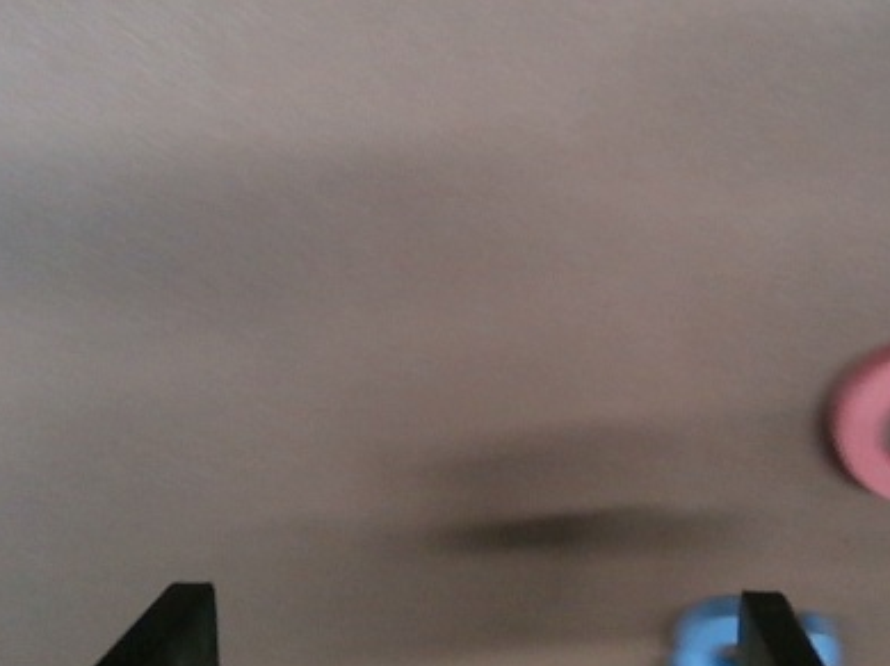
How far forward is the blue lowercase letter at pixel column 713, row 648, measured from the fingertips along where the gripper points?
2.8 centimetres
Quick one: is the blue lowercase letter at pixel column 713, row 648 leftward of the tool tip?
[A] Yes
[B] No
B
